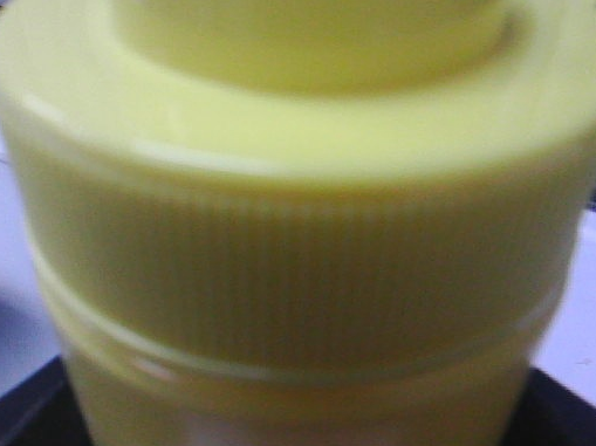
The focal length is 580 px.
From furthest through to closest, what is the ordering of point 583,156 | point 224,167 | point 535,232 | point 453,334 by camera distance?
1. point 583,156
2. point 535,232
3. point 453,334
4. point 224,167

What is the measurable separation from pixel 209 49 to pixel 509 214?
0.179 ft

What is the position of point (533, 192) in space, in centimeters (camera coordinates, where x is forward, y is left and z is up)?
(9.3, -3.7, 0.5)

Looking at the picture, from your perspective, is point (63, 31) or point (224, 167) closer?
point (224, 167)

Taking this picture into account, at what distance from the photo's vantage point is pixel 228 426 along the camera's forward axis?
6.5 cm

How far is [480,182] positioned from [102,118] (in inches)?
1.94

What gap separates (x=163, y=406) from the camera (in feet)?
0.220

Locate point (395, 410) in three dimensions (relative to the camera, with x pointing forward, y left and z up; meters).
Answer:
(0.072, -0.012, -0.023)

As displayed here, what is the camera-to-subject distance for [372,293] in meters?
0.065

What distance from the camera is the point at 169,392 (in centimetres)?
6.6

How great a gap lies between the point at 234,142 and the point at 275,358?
2.4 centimetres

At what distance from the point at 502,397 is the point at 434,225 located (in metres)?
0.040

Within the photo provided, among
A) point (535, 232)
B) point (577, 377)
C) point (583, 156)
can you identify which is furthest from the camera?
point (577, 377)

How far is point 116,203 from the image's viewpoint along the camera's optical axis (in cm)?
6.0

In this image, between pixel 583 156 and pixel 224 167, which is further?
pixel 583 156

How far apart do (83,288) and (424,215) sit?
0.041m

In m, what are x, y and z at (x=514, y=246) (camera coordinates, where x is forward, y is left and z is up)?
(0.092, -0.034, -0.004)

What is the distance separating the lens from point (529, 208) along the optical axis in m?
0.094

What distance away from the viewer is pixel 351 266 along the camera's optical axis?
0.062m

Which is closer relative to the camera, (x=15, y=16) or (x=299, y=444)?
(x=299, y=444)

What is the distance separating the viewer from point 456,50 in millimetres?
63

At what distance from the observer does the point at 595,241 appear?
0.285 metres

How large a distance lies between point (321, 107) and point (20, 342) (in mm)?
168
